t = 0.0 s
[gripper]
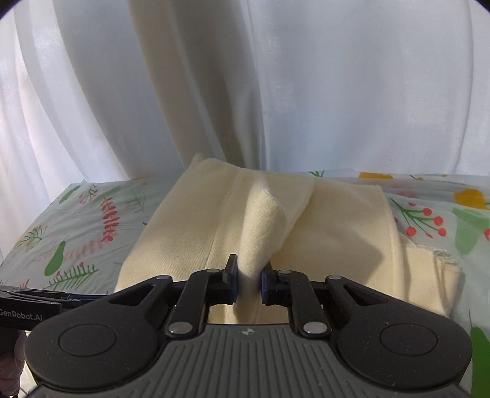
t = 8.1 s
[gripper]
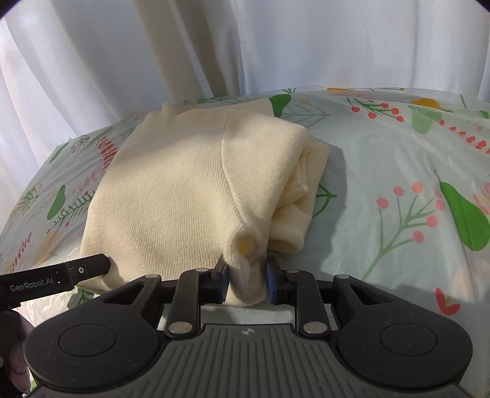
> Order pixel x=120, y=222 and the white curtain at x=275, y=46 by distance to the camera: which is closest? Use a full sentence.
In the comparison between pixel x=120, y=222 and the white curtain at x=275, y=46, the closer to the camera is pixel x=120, y=222.
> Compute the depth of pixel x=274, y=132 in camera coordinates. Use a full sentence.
From where the picture was taken, pixel x=274, y=132 is about 20.8 cm away.
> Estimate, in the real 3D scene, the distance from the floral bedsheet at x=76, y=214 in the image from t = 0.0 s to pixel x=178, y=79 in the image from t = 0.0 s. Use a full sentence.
The 3D distance between the floral bedsheet at x=76, y=214 in the image from t = 0.0 s and pixel x=178, y=79 in the image from t = 0.0 s comes to 35.8 cm.
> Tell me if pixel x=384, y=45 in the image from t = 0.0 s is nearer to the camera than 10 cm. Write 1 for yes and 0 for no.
0
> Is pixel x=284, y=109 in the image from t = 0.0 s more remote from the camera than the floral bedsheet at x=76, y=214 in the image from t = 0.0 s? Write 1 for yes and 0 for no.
0
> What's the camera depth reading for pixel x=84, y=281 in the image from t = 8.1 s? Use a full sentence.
The estimated depth of pixel x=84, y=281 in the image from t = 8.1 s from the camera is 16.7 cm.
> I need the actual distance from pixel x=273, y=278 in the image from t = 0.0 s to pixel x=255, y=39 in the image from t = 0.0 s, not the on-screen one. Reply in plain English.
Straight-line distance, pixel x=273, y=278 in the image from t = 0.0 s to pixel x=255, y=39 in the image from t = 0.0 s: 28.6 cm.
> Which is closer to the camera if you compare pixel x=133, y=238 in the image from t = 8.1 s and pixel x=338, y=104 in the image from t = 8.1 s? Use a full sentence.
Between pixel x=338, y=104 in the image from t = 8.1 s and pixel x=133, y=238 in the image from t = 8.1 s, the nearer to the camera turns out to be pixel x=133, y=238 in the image from t = 8.1 s.
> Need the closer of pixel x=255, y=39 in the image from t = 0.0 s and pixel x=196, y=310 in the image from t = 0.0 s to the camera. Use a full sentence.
Of pixel x=255, y=39 in the image from t = 0.0 s and pixel x=196, y=310 in the image from t = 0.0 s, nearest the camera position is pixel x=196, y=310 in the image from t = 0.0 s.
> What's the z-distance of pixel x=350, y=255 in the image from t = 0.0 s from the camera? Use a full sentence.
The distance from the camera to pixel x=350, y=255 in the image from t = 0.0 s is 18.5 cm.
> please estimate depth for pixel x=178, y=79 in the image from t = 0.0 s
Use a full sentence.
The distance between the lens and pixel x=178, y=79 in the image from t = 0.0 s is 28.2 cm.
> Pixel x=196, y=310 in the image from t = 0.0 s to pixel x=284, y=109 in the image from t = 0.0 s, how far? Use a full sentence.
In the real scene, pixel x=196, y=310 in the image from t = 0.0 s and pixel x=284, y=109 in the image from t = 0.0 s are separated by 30.2 cm, point to point.
